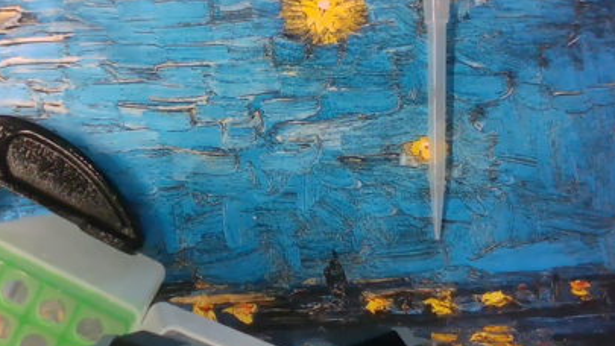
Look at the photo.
If I drew a straight line from the point at [25, 205] to the point at [72, 260], how long would it be?
(A) 6cm
(B) 31cm
(C) 18cm
(D) 11cm
D
Find out if the point at [94, 76] is farther than 30cm from the camera
(A) Yes
(B) No
A
Give the depth of the point at [72, 260] relative to the camera.
(A) 32cm
(B) 53cm
A
I'm checking: the point at [25, 205] further than 20cm from the camera?
(A) Yes
(B) No
A
How much distance lies between the point at [392, 32] and the point at [94, 76], point to point?
(A) 13cm
(B) 18cm
B
Depth to the point at [289, 79], please.
(A) 74cm
(B) 23cm
(C) 42cm
(D) 133cm
C
